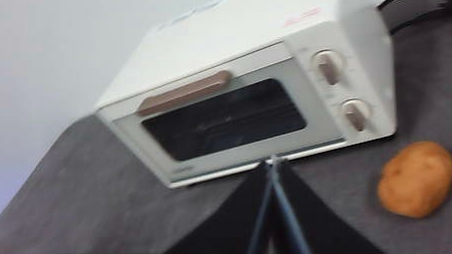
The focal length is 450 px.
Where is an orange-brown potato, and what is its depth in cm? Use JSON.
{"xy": [416, 180], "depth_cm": 45.9}
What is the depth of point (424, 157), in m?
0.472
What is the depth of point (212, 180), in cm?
70.3
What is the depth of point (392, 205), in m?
0.466
